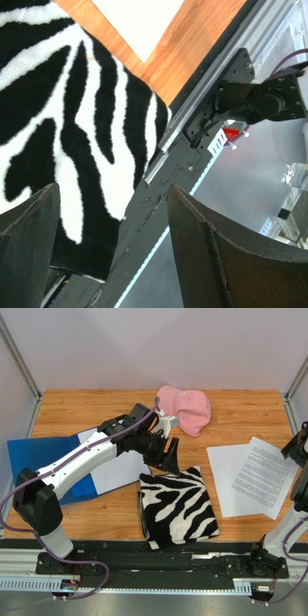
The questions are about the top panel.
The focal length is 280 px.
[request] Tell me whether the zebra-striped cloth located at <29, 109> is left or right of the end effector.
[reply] left
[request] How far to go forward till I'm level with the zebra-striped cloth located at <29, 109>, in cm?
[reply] around 11.2 centimetres
